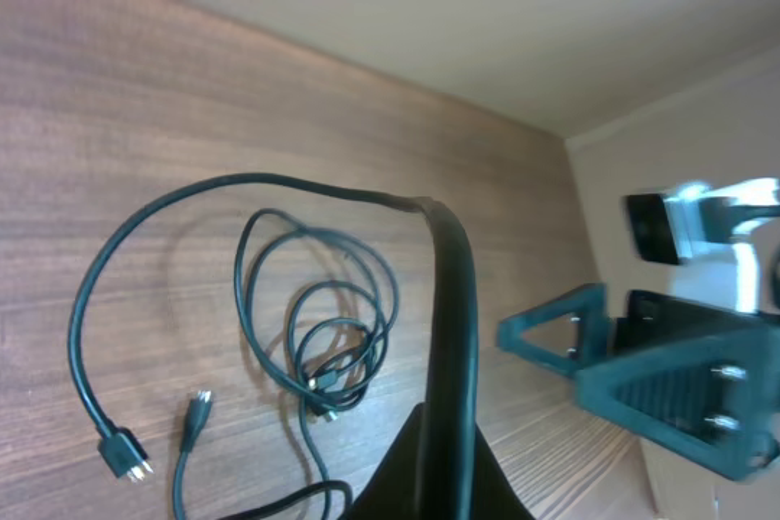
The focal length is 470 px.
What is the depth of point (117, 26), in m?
0.39
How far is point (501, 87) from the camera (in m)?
0.74
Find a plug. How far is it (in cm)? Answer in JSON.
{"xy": [122, 452], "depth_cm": 32.2}
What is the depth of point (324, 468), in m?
0.43
